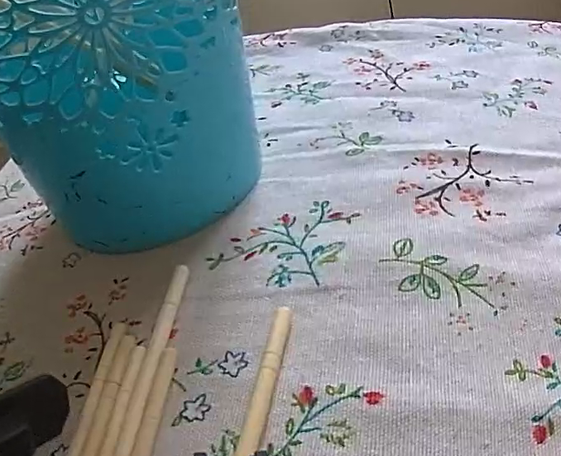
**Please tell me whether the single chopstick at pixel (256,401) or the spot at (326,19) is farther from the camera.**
the spot at (326,19)

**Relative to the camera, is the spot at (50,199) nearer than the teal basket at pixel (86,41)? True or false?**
false

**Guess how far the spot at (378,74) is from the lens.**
29 cm

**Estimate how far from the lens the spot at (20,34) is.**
14 cm

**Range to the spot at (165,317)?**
17 cm

